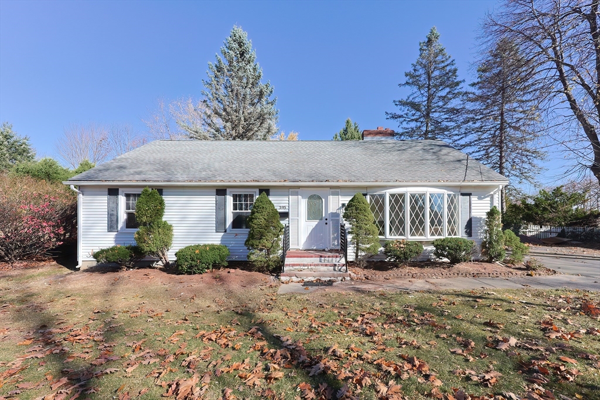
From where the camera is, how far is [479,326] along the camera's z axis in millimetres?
4484

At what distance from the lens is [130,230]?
983cm

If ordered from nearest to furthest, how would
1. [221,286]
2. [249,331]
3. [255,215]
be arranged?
1. [249,331]
2. [221,286]
3. [255,215]

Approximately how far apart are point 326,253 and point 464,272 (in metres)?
4.27

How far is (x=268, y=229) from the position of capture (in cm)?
880

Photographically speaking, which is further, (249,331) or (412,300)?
(412,300)

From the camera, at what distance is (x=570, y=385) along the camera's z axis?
9.61ft

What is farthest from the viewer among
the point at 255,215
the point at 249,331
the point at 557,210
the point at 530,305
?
the point at 557,210

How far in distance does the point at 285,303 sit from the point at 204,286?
2.66 metres

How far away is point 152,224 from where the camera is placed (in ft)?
29.1

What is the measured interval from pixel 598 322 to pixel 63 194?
55.3ft

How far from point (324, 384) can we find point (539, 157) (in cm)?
2215

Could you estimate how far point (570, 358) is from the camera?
3.45 meters

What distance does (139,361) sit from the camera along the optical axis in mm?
3572

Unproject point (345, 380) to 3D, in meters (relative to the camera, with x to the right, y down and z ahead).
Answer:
(0.50, 1.98, 3.08)

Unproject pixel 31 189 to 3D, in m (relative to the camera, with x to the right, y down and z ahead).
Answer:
(-10.69, -0.42, 11.21)

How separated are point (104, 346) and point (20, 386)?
955mm

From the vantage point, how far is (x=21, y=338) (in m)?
4.36

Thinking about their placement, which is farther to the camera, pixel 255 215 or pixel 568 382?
pixel 255 215

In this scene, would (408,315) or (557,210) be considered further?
(557,210)

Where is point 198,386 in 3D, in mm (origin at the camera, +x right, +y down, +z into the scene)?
(-1098, 2024, 3053)

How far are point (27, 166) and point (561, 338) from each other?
78.1ft

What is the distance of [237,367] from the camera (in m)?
3.40
